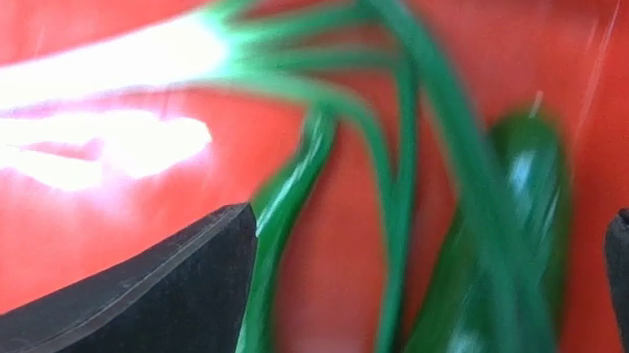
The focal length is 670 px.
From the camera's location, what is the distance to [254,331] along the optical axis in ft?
0.663

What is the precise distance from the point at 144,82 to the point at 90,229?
4.8cm

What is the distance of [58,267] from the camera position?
8.64 inches

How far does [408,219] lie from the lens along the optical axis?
0.683ft

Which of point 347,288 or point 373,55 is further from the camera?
point 347,288

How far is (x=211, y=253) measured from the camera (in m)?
0.133

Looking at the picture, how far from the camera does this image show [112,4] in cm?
19.8

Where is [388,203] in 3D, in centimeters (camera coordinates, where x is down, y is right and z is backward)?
(0.8, 2.4, -20.8)

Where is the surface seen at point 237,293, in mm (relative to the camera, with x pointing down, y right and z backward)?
(25, -16, -151)

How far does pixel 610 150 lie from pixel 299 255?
101 mm

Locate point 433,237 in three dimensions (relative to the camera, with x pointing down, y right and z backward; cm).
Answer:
(2.0, 3.9, -21.3)

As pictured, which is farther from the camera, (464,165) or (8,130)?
(8,130)

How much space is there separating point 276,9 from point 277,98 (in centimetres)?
2.6

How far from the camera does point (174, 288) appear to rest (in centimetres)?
11.4

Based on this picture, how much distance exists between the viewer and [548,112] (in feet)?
0.668

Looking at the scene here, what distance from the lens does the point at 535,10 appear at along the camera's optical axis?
0.642ft

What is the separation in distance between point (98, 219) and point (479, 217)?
11.4cm

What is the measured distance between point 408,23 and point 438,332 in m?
0.090

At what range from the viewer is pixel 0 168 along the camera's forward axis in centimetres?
21.1

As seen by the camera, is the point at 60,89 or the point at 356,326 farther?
the point at 356,326
